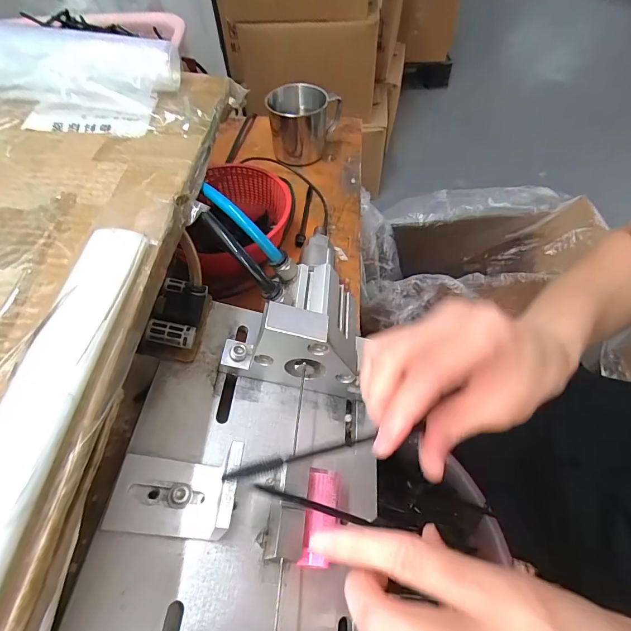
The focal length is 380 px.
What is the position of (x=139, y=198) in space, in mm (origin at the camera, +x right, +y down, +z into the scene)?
(-103, -69, 220)

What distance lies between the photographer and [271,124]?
482 mm

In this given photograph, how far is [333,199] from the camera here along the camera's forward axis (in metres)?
0.444

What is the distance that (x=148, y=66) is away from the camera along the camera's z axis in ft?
0.908

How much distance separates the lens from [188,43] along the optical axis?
1.676 metres

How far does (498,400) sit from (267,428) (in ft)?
0.463

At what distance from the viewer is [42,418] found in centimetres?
13.9

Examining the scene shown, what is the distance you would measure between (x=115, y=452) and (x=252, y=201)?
0.970 feet

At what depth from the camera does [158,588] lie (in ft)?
0.614

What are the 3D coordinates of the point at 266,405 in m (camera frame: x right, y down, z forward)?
(-0.033, 0.062, 0.257)

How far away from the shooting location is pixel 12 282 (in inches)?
7.28

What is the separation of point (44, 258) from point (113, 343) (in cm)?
7.0

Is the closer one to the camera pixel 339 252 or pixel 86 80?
pixel 86 80

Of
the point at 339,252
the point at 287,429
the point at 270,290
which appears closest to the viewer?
the point at 270,290

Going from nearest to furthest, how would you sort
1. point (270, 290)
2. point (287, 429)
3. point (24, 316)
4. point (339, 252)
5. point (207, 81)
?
point (24, 316) < point (270, 290) < point (287, 429) < point (207, 81) < point (339, 252)

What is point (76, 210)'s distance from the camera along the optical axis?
0.703 ft

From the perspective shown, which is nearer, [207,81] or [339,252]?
[207,81]

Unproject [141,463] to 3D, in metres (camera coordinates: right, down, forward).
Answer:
(-0.097, 0.083, 0.210)

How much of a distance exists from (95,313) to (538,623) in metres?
0.203

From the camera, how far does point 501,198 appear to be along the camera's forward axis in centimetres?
85.6

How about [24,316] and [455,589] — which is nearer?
[455,589]

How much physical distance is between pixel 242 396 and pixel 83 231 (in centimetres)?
13.7

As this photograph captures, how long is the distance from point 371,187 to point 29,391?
67.59 inches
